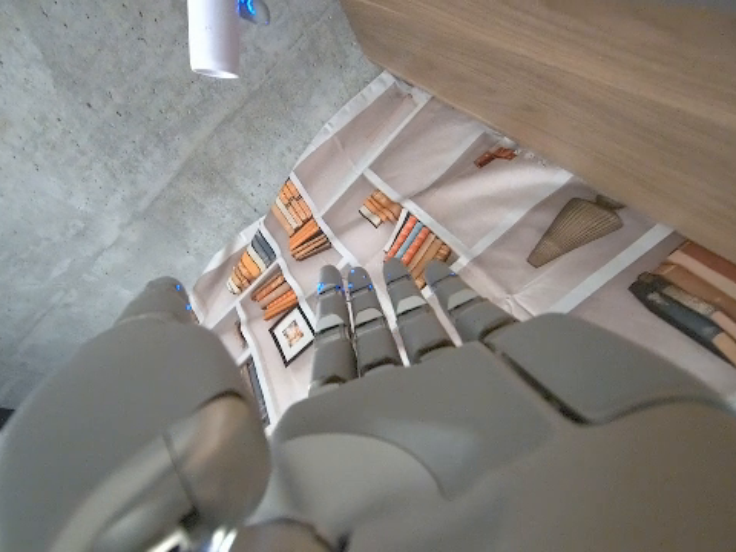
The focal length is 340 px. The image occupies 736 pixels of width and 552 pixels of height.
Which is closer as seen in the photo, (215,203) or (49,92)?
(49,92)

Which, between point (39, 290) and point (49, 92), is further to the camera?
point (39, 290)

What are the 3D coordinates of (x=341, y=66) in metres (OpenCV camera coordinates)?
(-0.079, -0.530, 0.953)

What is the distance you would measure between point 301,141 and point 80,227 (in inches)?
24.99

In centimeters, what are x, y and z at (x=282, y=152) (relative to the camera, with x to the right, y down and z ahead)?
(-25.6, -33.6, 100.1)

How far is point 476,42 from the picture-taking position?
0.54 m

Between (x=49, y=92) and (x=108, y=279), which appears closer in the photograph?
(x=49, y=92)

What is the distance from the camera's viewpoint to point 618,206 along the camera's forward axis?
20.41 inches

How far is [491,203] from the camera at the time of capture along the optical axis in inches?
24.26

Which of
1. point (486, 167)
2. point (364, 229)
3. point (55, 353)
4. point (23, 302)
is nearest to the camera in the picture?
point (486, 167)

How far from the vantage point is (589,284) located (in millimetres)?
490

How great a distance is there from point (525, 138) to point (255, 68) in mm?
649

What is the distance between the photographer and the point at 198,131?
84.2cm

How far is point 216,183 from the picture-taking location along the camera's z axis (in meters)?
0.94

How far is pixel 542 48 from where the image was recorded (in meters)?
0.45

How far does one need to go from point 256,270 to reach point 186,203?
284 millimetres

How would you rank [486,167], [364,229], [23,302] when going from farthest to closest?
[23,302]
[364,229]
[486,167]

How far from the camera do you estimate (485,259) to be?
0.57 metres

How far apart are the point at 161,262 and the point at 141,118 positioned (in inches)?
15.21

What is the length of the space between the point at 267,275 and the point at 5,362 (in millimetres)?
853

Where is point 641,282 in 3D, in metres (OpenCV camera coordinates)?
(0.336, 0.009, 0.464)

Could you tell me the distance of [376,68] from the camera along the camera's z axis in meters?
0.97

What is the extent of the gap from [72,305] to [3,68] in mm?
570
